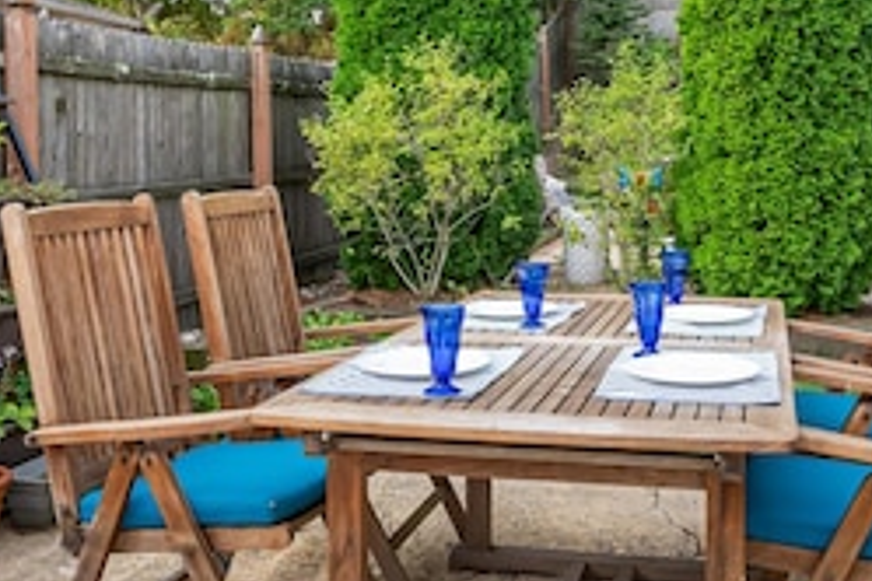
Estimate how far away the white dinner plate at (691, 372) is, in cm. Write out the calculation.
Edge pixels: (623, 369), (762, 369)
Real span ≈ 27.2 cm
Apparent span = 762 - 623 = 139 px
Focal length ≈ 1070 px
Depth = focal length · real span / apparent span = 1070 · 27.2 / 139 = 209.4 cm
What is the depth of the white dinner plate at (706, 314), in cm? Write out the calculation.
Edge pixels: (664, 315), (758, 315)
Real span ≈ 24.1 cm
Apparent span = 758 - 664 = 94 px
Depth = focal length · real span / apparent span = 1070 · 24.1 / 94 = 274.3 cm
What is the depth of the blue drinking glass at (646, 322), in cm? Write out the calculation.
Edge pixels: (647, 280), (653, 354)
Real span ≈ 15.9 cm
Apparent span = √((653 - 647)² + (354 - 280)²) = 74 px
Depth = focal length · real span / apparent span = 1070 · 15.9 / 74 = 229.9 cm
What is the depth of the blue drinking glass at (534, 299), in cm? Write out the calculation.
Edge pixels: (534, 259), (527, 329)
Real span ≈ 17.9 cm
Apparent span = √((534 - 527)² + (329 - 259)²) = 70 px
Depth = focal length · real span / apparent span = 1070 · 17.9 / 70 = 273.6 cm
